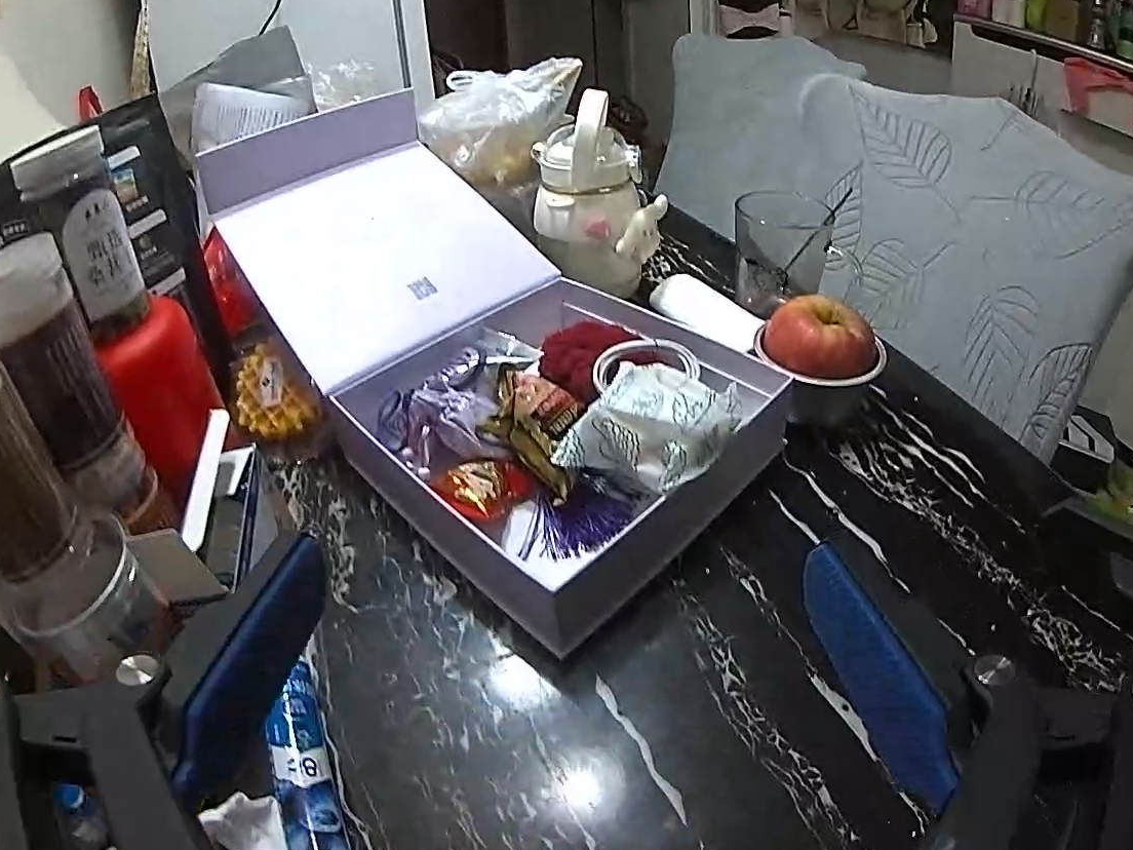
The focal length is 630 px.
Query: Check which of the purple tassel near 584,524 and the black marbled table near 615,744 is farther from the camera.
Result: purple tassel
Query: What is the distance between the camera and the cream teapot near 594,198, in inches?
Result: 20.4
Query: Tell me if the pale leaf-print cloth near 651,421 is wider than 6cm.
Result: Yes
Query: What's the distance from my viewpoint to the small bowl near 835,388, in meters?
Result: 0.386
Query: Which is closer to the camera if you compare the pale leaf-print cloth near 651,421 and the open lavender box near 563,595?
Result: open lavender box
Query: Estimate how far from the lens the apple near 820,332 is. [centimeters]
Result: 39.1
